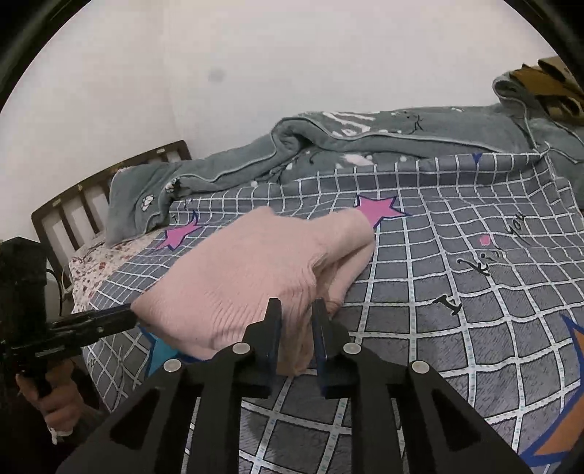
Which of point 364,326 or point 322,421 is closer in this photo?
point 322,421

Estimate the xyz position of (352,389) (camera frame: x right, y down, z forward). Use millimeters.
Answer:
(19, 48, 65)

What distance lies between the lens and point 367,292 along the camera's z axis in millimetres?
212

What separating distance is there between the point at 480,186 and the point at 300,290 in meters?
0.438

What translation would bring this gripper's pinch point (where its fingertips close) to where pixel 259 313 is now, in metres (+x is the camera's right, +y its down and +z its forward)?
(-0.024, 0.004, 0.005)

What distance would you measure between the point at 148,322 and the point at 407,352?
0.206 metres

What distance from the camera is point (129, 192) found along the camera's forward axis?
71.0 cm

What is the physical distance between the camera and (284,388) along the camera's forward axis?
0.140 m

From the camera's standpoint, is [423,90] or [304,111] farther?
[304,111]

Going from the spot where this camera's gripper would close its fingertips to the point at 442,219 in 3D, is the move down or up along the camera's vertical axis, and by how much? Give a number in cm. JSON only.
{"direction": "up", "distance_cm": 8.1}

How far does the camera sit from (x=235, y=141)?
3.311 ft

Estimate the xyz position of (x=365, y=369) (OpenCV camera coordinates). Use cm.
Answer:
(2.3, 4.1, 6.6)

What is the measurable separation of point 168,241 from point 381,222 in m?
0.497

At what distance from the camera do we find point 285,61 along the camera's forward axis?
690 millimetres

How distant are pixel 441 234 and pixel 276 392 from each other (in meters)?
0.271

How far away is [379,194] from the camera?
1.373ft

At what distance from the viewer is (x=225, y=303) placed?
15.1cm

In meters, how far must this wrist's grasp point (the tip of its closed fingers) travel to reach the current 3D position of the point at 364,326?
0.075

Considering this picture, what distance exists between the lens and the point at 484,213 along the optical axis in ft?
0.826

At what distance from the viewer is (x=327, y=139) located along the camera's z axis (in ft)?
1.604

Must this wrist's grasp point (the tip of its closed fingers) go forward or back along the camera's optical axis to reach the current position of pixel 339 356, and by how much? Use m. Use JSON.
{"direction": "back", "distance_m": 0.054}

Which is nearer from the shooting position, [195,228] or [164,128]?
[195,228]

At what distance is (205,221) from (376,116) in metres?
0.550

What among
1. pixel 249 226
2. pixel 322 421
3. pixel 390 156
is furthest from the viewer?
pixel 390 156

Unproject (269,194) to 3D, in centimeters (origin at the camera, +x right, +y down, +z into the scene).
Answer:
(-6.3, -12.8, 52.1)

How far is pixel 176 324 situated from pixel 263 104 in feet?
3.245

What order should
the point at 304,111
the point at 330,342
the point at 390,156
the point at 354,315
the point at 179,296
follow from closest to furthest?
1. the point at 330,342
2. the point at 179,296
3. the point at 354,315
4. the point at 390,156
5. the point at 304,111
